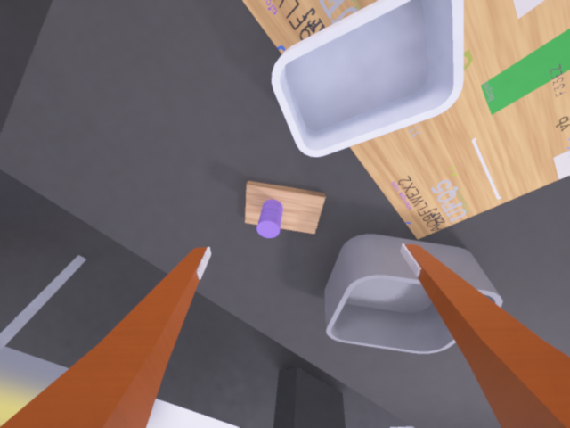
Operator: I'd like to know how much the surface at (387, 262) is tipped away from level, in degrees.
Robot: 90°.
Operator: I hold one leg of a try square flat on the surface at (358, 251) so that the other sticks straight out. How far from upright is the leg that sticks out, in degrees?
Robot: 90°.
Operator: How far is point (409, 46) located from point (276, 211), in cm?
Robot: 20.7 cm.
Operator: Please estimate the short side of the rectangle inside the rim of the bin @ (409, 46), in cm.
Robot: 7.4 cm.
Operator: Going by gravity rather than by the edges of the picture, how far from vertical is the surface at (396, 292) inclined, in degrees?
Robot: 90°.
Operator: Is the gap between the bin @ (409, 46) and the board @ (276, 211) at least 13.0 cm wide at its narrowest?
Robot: No.
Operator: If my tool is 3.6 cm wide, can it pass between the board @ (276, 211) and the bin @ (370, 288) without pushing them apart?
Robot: Yes.
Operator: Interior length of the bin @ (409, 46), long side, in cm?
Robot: 12.0 cm.
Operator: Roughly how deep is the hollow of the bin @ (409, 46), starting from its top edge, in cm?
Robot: 5.2 cm.
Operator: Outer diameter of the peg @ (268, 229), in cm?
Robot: 2.8 cm.
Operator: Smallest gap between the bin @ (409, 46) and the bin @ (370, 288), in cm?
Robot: 16.7 cm.
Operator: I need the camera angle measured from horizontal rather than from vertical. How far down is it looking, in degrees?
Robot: 51°.
